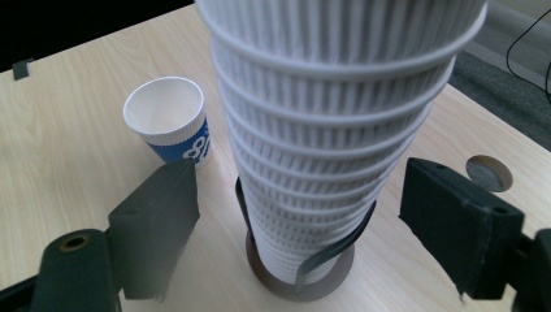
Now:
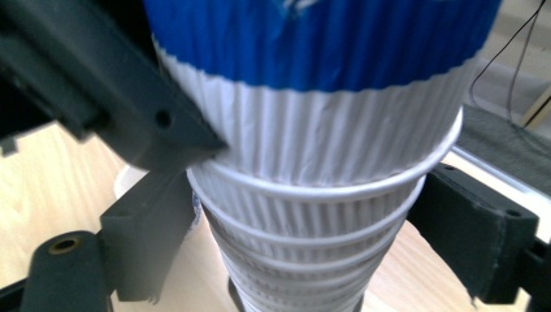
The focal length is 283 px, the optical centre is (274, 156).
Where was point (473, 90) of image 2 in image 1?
[510, 53]
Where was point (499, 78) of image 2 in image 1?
[543, 42]
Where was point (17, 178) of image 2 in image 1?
[29, 102]
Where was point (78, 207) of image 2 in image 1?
[89, 134]
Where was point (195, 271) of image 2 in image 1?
[201, 200]
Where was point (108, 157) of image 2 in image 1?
[118, 87]
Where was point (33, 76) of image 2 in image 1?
moved
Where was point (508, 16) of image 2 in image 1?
out of view
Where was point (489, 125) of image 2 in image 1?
[520, 93]
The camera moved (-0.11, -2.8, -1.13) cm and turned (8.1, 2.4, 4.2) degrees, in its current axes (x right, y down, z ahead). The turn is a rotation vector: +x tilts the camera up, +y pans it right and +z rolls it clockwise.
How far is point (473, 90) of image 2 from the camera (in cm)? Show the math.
Match in image 1: (510, 53)
Lens distortion: small
Without the rotation = (510, 53) rotated by (-8.1, -2.4, -4.2) degrees = (475, 84)
Parallax in y = 84 - 90 = -6 px, too small to triangulate
Depth by eye ≈ 148.0 cm
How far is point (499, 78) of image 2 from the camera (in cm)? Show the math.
Match in image 1: (543, 42)
Lens distortion: small
Without the rotation = (543, 42) rotated by (-8.1, -2.4, -4.2) degrees = (503, 72)
Parallax in y = 72 - 78 = -6 px, too small to triangulate
Depth by eye ≈ 137.3 cm
